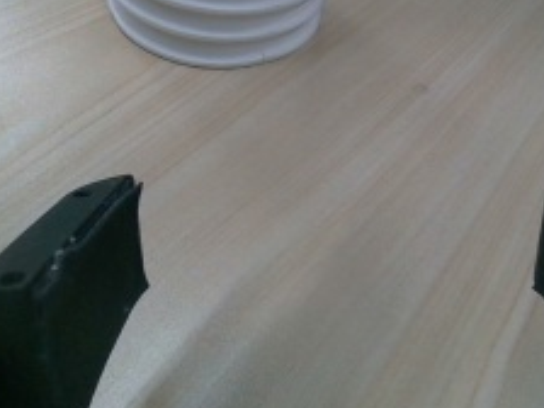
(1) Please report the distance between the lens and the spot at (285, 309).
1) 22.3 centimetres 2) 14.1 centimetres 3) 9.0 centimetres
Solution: 2
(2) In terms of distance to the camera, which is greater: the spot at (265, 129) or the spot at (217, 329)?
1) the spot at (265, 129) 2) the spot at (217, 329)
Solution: 1
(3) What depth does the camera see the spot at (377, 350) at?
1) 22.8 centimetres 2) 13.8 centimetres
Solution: 2
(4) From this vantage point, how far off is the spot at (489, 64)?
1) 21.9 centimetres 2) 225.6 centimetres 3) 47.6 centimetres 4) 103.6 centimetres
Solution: 1
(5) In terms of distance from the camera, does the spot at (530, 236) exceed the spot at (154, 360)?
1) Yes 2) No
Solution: 1
